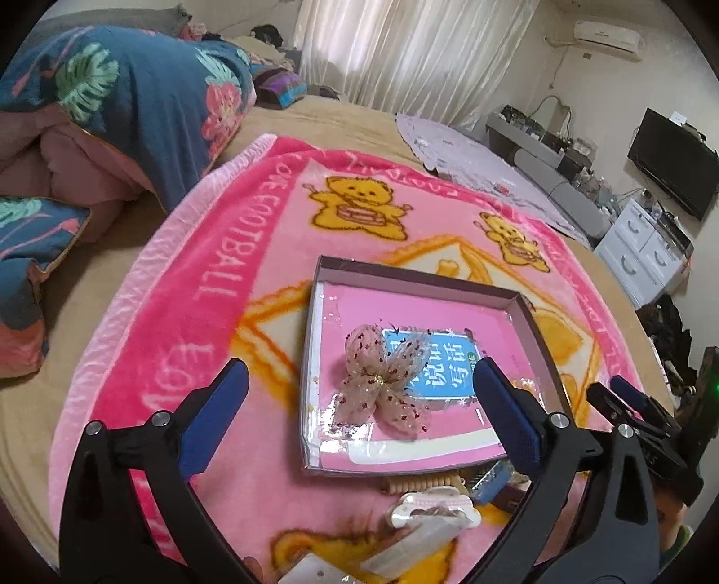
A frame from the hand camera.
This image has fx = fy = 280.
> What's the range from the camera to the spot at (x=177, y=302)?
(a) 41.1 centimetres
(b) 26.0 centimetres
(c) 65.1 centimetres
(b) 26.0 centimetres
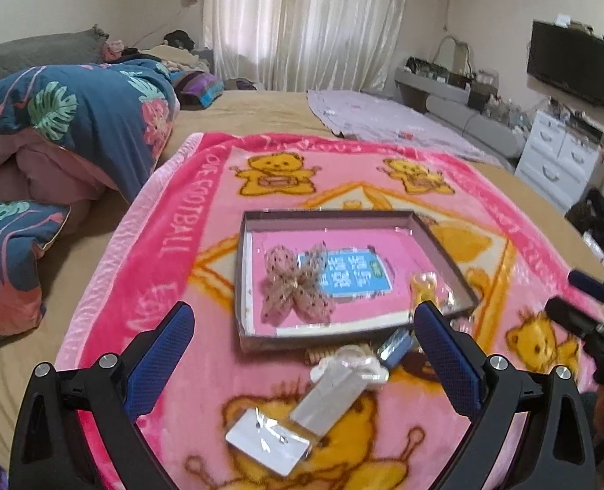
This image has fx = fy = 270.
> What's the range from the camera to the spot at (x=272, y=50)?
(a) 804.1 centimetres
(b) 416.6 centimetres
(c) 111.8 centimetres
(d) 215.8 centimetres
(d) 215.8 centimetres
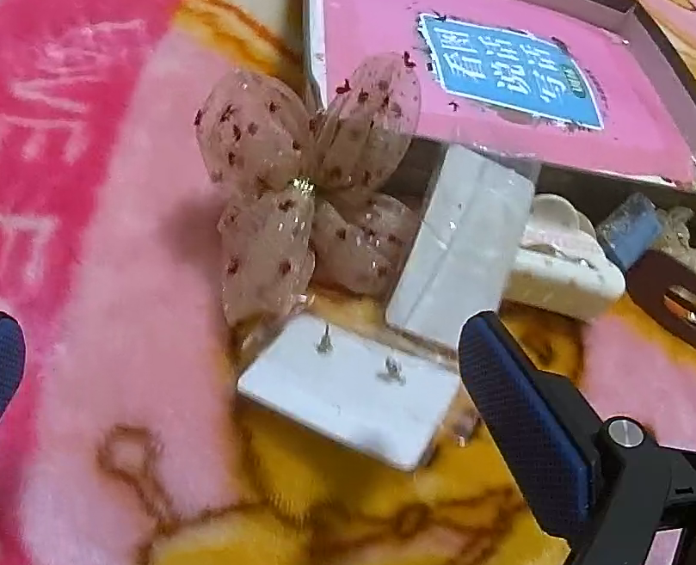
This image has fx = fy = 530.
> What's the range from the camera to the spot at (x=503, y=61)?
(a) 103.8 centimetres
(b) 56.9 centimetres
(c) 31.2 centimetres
(c) 31.2 centimetres
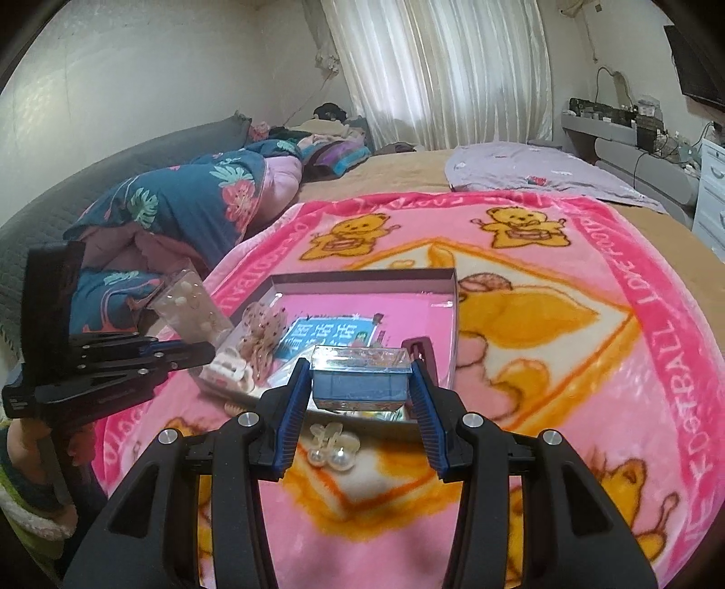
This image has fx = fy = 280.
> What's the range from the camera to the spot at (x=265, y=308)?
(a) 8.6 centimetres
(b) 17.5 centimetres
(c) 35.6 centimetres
(c) 35.6 centimetres
